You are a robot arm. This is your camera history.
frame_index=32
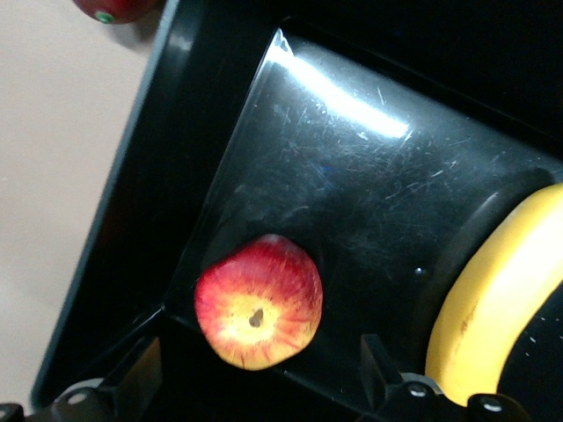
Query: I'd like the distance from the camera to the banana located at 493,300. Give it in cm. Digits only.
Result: 18.3
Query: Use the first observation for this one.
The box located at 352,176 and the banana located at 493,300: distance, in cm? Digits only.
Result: 10.5
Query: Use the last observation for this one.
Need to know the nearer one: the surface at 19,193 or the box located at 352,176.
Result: box located at 352,176
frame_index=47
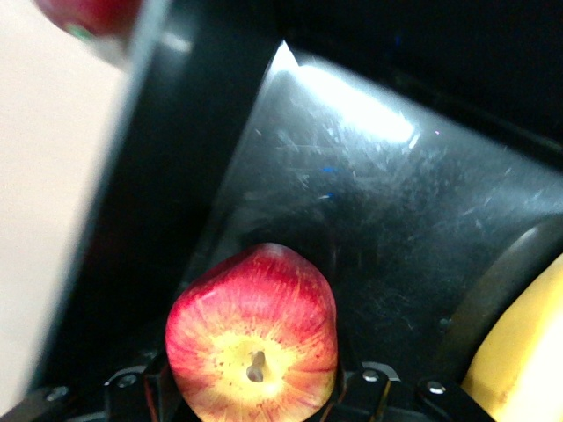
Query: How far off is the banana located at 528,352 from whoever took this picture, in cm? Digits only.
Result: 15.7
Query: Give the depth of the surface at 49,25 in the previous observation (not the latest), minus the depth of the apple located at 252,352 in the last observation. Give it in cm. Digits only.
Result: 10.6
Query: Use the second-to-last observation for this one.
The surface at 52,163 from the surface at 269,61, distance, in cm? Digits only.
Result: 17.0
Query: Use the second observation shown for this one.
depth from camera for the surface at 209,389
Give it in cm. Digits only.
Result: 12.2
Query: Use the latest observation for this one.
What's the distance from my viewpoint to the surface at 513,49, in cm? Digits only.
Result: 11.6
